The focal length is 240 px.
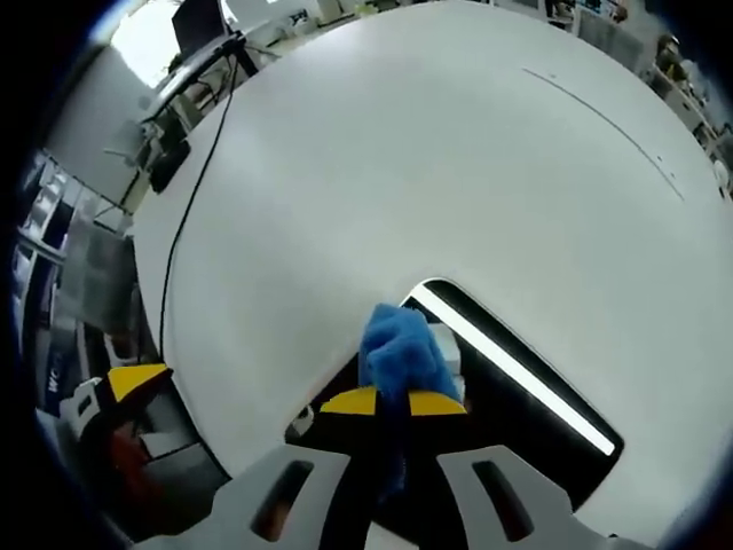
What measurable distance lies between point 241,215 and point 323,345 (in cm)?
14.6

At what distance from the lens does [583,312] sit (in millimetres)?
124

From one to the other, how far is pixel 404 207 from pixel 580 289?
5.54 inches

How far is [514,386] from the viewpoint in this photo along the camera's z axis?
119 millimetres

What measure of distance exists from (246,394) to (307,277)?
106 mm

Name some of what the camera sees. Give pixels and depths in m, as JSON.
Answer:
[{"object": "ceiling light strip", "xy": [517, 372], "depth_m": 0.121}, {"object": "blue cleaning cloth", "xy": [401, 350], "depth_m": 0.102}]

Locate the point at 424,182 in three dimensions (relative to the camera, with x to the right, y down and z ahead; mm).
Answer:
(31, -71, 167)

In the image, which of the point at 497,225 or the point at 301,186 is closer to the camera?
the point at 497,225

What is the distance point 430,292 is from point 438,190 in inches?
2.99

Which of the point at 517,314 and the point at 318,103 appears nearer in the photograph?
the point at 517,314

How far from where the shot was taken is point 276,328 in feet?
0.522

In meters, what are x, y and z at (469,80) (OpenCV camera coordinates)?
(0.101, -0.230, 0.196)

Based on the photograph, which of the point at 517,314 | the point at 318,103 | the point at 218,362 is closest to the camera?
the point at 517,314

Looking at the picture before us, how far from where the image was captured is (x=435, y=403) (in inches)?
3.48

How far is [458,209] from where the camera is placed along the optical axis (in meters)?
0.157

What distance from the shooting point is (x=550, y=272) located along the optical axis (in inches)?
5.33

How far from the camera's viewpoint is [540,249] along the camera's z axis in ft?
0.461

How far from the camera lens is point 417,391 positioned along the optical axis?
0.325 feet
